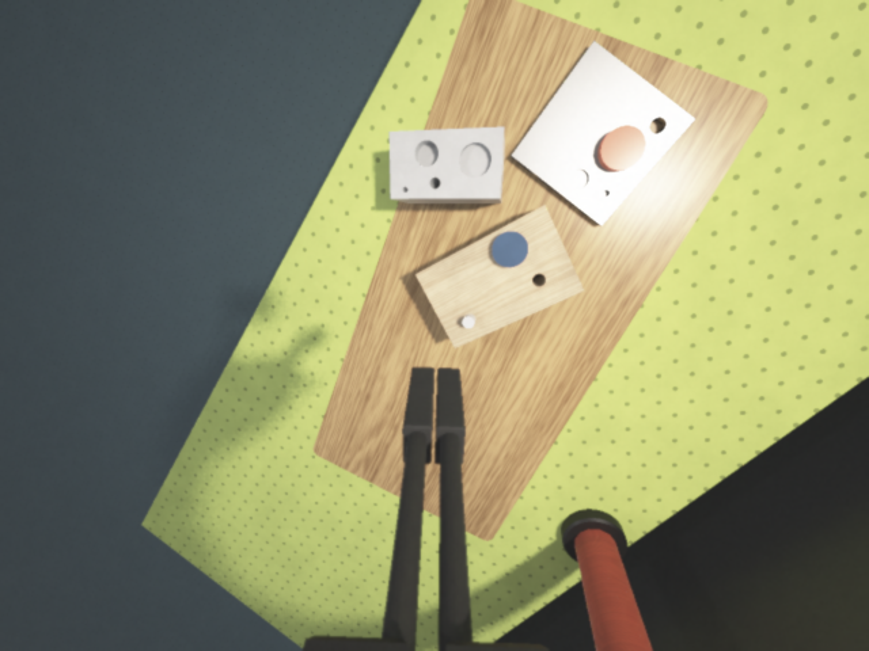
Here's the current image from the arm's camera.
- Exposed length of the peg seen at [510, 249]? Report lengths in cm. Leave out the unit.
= 1
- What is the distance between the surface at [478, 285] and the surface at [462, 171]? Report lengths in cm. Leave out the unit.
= 12
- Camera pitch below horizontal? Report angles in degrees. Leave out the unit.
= 71
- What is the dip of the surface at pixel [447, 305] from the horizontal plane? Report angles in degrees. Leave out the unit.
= 0
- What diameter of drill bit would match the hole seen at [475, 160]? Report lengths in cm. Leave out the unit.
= 3
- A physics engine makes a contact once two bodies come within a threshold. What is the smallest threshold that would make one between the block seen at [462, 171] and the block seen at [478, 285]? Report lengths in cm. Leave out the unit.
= 3
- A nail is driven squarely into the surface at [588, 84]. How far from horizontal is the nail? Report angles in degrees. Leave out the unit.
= 90
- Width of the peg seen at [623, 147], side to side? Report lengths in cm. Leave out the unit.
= 4
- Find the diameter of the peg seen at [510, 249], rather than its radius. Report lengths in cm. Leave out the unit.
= 4
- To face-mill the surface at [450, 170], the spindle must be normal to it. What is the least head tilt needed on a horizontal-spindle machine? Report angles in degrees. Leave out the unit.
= 90
